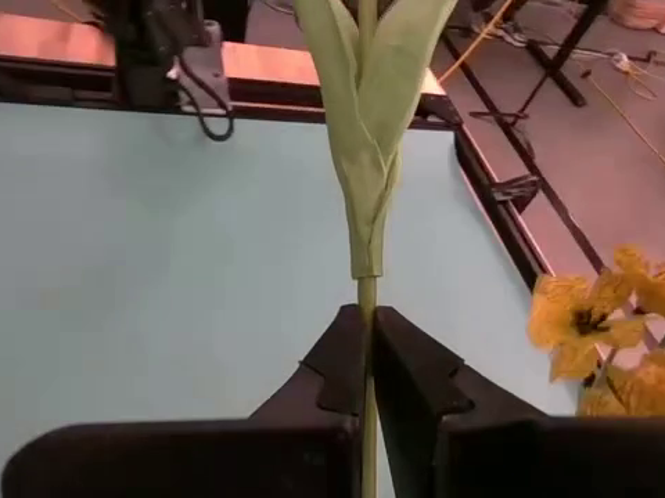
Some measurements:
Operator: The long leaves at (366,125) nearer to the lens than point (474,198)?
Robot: Yes
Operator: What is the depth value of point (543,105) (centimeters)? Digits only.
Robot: 275.5
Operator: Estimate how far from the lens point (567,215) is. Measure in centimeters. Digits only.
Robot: 213.8
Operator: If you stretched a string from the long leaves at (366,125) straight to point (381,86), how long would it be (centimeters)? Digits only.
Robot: 0.9
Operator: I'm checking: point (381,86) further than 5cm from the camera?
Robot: Yes
